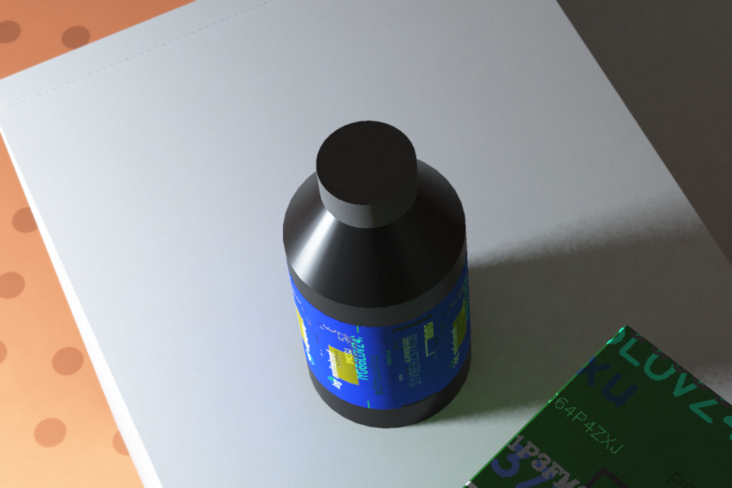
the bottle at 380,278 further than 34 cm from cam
yes
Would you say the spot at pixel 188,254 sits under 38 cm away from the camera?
no
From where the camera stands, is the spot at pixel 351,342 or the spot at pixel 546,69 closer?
the spot at pixel 351,342
